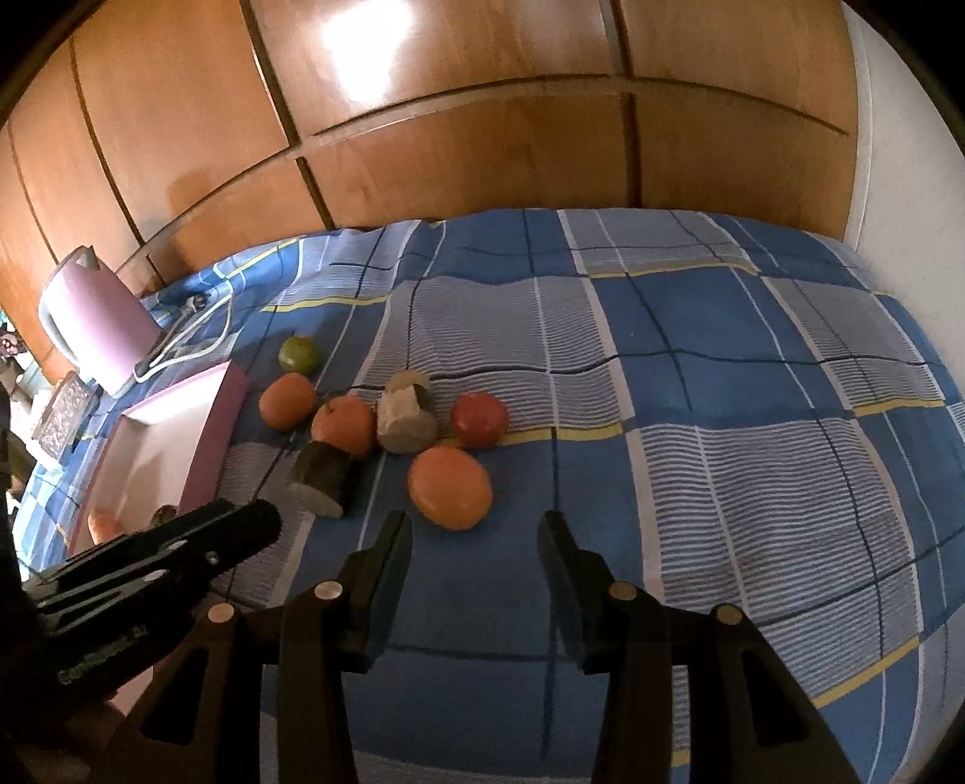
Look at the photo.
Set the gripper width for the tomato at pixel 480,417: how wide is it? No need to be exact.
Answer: 3 centimeters
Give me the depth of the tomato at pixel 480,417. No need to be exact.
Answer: 18 centimeters
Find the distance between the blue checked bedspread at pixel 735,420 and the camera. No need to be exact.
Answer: 17 centimeters
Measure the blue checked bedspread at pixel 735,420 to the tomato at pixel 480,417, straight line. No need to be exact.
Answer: 14 centimeters
